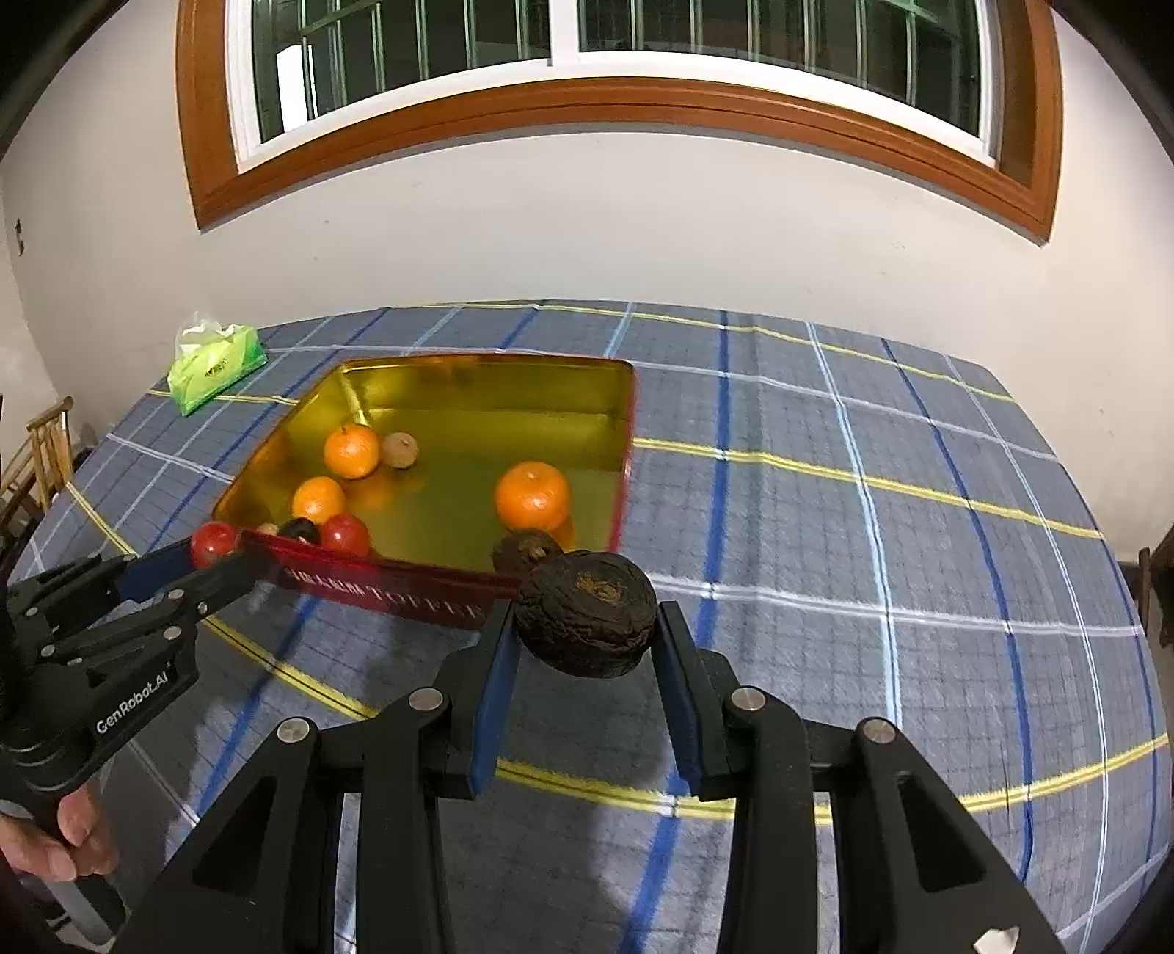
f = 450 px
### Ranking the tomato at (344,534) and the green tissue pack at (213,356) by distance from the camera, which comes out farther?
The farther one is the green tissue pack.

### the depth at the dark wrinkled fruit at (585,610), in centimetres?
Its depth is about 10.5cm.

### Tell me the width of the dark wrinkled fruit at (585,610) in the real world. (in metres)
0.035m, roughly.

